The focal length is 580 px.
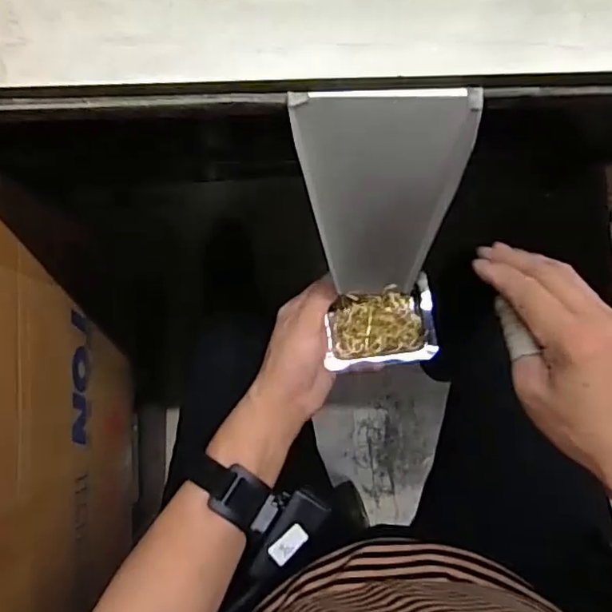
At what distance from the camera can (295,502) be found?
42.9 centimetres

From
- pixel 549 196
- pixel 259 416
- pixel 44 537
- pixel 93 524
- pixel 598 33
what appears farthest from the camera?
pixel 549 196

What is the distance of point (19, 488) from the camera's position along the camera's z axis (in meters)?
0.500

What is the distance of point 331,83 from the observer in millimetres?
353

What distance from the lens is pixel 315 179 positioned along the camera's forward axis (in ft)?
1.313

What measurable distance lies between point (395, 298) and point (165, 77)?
0.799 feet

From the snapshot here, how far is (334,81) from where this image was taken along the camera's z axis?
0.353 meters

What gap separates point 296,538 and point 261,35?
1.121 ft

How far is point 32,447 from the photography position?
0.525 m

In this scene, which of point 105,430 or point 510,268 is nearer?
point 510,268

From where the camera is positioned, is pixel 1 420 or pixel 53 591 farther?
pixel 53 591

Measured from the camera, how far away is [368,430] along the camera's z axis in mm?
1064

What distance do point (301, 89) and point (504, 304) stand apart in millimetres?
181

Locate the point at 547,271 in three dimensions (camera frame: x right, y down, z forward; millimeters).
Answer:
(143, -20, 343)

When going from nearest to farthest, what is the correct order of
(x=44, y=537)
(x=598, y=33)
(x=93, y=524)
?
(x=598, y=33), (x=44, y=537), (x=93, y=524)

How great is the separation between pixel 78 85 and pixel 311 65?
14.3 cm

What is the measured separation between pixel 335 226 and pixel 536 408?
191 mm

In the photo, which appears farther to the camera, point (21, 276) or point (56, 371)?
point (56, 371)

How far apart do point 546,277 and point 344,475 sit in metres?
0.784

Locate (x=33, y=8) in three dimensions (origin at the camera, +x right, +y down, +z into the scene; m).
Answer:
(-0.165, -0.180, 0.353)

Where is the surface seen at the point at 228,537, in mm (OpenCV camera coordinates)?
(-56, 166, 418)

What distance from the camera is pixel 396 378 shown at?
1.080 m

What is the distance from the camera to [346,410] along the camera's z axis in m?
1.066
